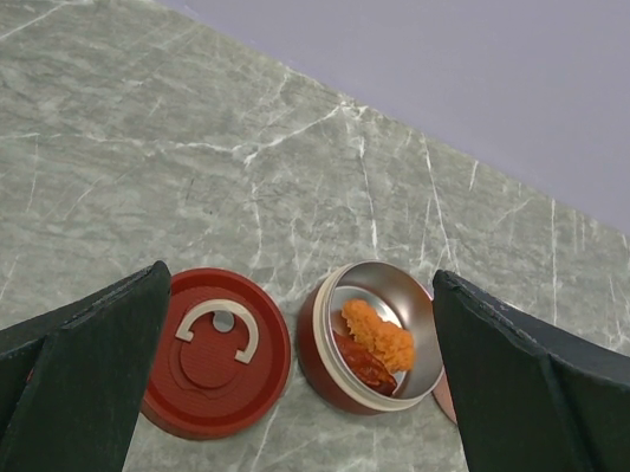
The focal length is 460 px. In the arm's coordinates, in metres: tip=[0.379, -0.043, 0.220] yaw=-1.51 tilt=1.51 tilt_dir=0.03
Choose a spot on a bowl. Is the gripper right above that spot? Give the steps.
Bowl: pixel (402, 302)
Where the gripper would land: (161, 405)
Error right in the image ~ 0.178 m
Error up in the image ~ 0.103 m
Image right, in the arm's axes = (cos(yaw), sin(yaw)) = (cos(-1.51), sin(-1.51)) = (0.061, -0.998)
Image up, in the arm's axes = (-sin(yaw), cos(yaw)) = (0.998, 0.061)
Move = error right * image right + error up * image up = 0.178 * (0.061, -0.998) + 0.103 * (0.998, 0.061) = (0.114, -0.171) m
Goal = tip + move = (0.379, -0.043) + (0.114, -0.171) = (0.493, -0.214) m
Distance to move = sqrt(0.114**2 + (-0.171)**2) = 0.206 m
Lined up (within 0.02 m)? 0.206 >= 0.02, so no
